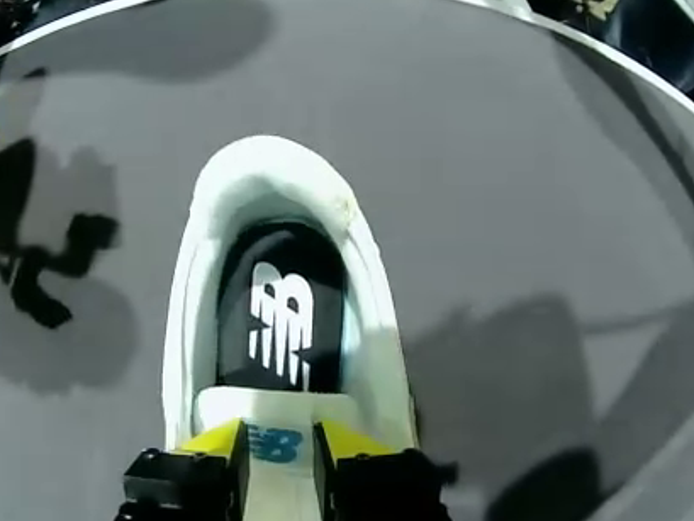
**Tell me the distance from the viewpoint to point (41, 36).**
roughly 27.0 cm

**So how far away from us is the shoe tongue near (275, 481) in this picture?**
roughly 10.7 cm

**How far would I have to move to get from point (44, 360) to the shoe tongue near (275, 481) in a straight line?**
roughly 20.6 cm

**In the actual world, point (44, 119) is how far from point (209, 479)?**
roughly 35.6 cm

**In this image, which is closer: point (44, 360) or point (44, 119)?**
point (44, 360)

